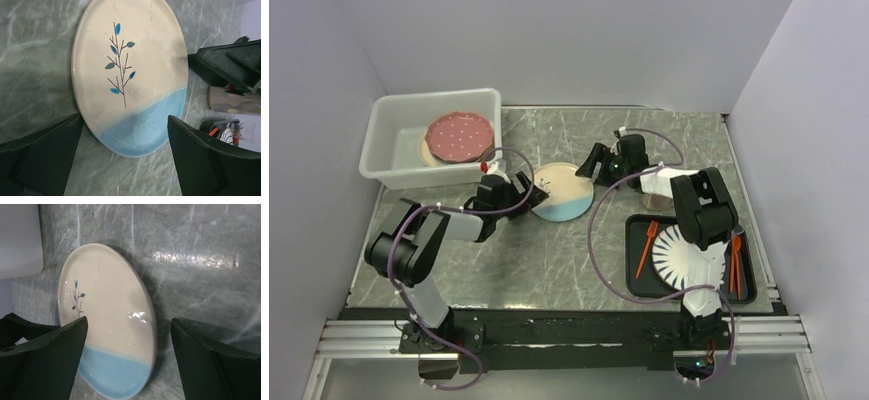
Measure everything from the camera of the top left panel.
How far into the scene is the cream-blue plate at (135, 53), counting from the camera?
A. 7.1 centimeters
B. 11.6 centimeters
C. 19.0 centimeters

C

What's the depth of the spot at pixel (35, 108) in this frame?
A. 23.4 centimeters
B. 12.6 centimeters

B

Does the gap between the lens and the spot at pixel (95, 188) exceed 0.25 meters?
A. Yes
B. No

B

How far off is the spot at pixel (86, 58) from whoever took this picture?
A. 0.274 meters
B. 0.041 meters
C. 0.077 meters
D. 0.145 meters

D

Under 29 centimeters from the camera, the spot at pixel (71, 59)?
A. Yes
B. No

A

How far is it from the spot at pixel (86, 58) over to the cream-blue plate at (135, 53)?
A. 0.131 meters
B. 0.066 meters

B

